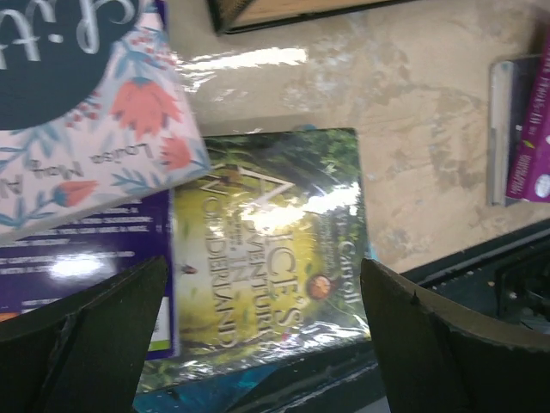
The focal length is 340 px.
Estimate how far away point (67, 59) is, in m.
0.144
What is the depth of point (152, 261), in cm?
13.5
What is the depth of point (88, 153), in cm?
14.5
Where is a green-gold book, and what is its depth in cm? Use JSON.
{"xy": [271, 241], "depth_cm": 21.5}
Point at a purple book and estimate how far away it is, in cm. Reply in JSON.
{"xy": [529, 175], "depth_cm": 32.9}
